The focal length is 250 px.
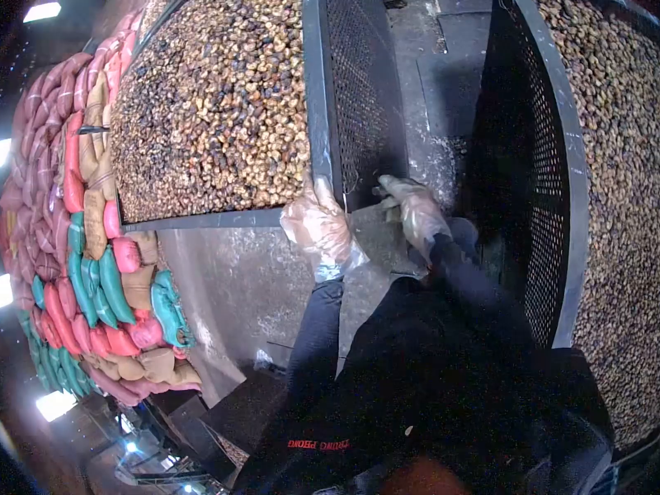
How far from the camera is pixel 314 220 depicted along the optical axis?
1.333 ft

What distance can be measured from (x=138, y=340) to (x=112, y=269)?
1032mm

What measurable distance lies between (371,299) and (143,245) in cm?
276.2

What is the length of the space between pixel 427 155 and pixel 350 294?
937 mm

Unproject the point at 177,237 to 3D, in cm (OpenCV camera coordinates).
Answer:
(-176.3, -10.0, 253.6)

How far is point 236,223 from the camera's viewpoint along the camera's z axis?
585mm

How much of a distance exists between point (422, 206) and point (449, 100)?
3.193 feet

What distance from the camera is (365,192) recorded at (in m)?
0.55

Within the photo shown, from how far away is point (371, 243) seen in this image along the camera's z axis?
1.42 metres

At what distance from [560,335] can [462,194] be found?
96.0 centimetres

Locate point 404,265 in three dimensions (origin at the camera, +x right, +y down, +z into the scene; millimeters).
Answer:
(428, 108, 1417)

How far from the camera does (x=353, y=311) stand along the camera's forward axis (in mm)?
1599

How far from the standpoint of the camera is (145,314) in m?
2.60

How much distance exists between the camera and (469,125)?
1.01 meters

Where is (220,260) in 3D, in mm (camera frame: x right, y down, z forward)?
(-1003, 121, 2171)

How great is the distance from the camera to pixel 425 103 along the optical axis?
107.9cm

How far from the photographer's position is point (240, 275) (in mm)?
2074
